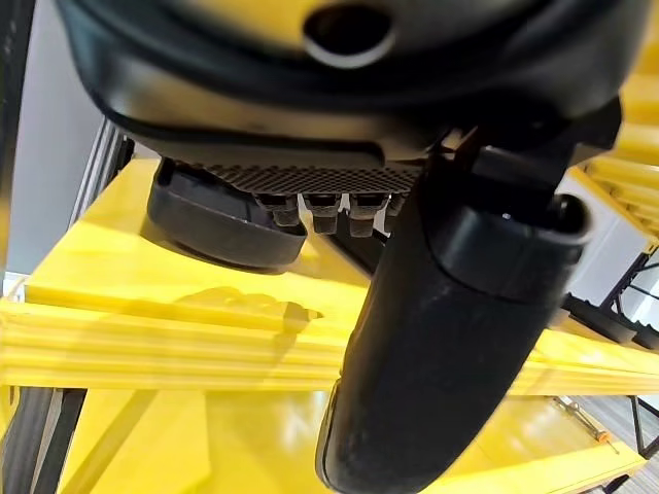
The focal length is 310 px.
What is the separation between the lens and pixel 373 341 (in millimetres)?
70

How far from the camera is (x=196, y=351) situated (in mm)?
195

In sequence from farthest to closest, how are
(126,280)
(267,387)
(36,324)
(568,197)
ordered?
1. (267,387)
2. (126,280)
3. (36,324)
4. (568,197)

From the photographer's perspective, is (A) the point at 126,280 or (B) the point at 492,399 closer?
(B) the point at 492,399

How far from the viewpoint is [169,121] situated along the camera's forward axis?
57 millimetres

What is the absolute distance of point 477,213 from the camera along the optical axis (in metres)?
0.056

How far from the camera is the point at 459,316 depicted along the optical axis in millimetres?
62

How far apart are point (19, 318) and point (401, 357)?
0.188 meters

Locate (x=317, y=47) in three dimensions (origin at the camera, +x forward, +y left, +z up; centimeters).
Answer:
(4.5, 0.4, 3.1)

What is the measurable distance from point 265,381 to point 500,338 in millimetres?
203

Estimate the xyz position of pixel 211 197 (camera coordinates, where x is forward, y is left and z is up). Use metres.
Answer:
(0.261, 0.110, 0.056)

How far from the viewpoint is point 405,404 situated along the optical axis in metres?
0.070

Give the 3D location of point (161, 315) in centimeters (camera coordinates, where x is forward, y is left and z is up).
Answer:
(18.8, 10.9, -3.1)

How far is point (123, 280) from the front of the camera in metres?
0.190

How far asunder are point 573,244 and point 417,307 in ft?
0.097

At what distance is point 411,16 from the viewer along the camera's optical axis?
4.1cm

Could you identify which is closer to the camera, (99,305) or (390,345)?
(390,345)

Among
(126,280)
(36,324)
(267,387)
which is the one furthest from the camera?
(267,387)

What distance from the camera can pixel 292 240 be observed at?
28.9 cm

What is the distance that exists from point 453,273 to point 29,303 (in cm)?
20.4

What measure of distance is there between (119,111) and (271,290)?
0.686 feet

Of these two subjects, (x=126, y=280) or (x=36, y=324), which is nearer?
(x=36, y=324)

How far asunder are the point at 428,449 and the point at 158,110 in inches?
3.47
